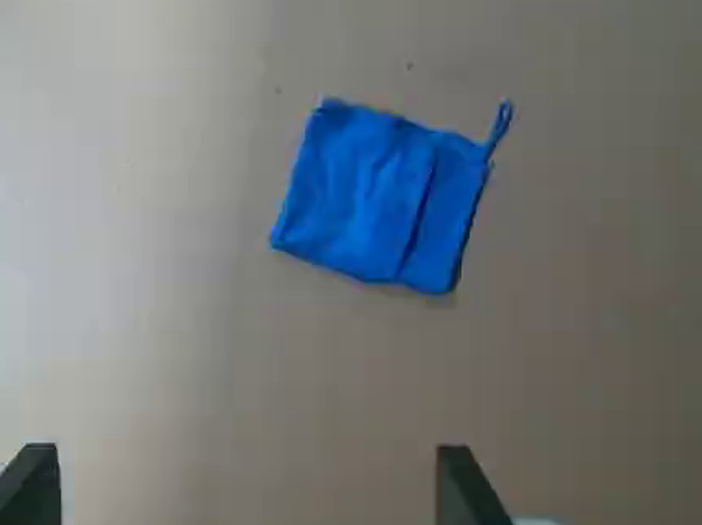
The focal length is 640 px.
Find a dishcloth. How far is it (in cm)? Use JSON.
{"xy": [384, 193], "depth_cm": 58.3}
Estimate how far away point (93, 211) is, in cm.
60.6
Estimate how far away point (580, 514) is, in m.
0.616
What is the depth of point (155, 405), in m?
0.622
